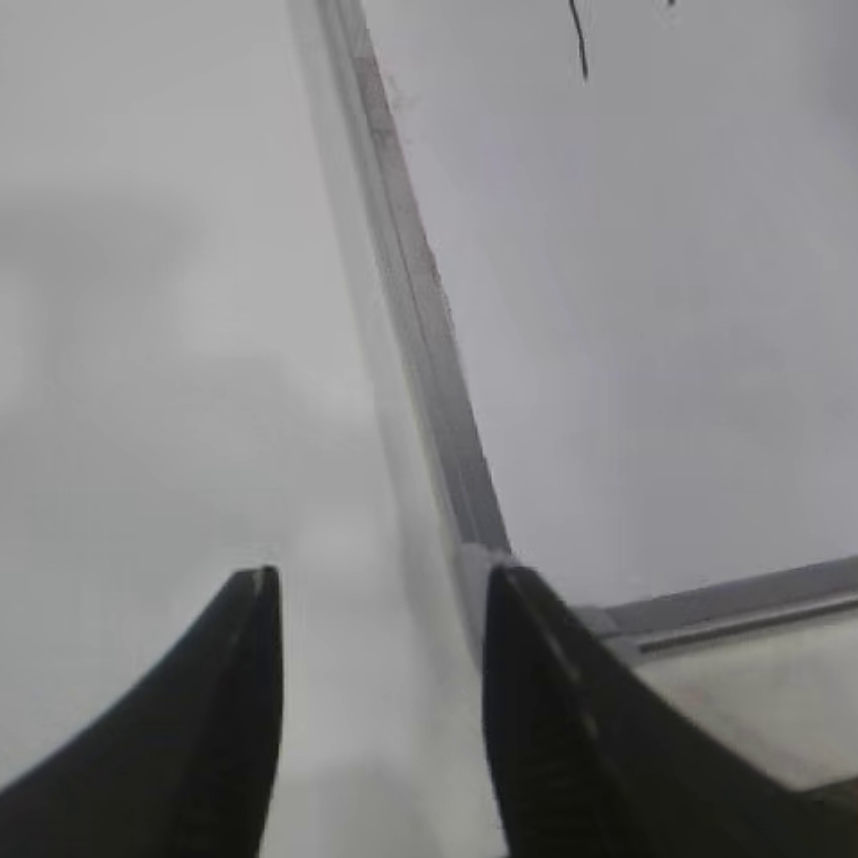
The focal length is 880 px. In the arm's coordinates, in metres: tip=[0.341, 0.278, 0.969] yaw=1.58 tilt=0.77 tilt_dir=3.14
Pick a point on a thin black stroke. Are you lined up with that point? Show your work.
Thin black stroke: pixel (581, 36)
Where the gripper would land if lowered straight down: (370, 728)
Gap right in the picture ≈ 0.097 m
Gap up in the picture ≈ 0.302 m
Picture right, in the arm's axes = (cos(yaw), sin(yaw)) = (cos(1.58), sin(1.58)) = (-0.009, 1.000)
Picture up, in the arm's axes = (-sin(yaw), cos(yaw)) = (-1.000, -0.009)
Move = gap right * picture right + gap up * picture up = 0.097 * (-0.009, 1.000) + 0.302 * (-1.000, -0.009) = (-0.303, 0.094) m
New position = tip + move = (0.341, 0.278) + (-0.303, 0.094) = (0.038, 0.372) m
Distance to move = sqrt((-0.303)^2 + 0.094^2) = 0.317 m
Lined up (within 0.02 m)? 0.317 >= 0.02, so no
